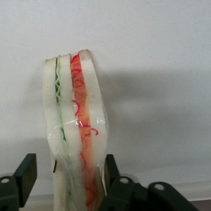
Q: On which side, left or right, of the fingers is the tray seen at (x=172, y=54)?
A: Right
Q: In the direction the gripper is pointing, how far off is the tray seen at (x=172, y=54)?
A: 4.7 centimetres
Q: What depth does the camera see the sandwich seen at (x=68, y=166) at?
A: 13.7 centimetres
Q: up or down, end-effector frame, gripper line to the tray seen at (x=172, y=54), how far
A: Up: 9.4 centimetres
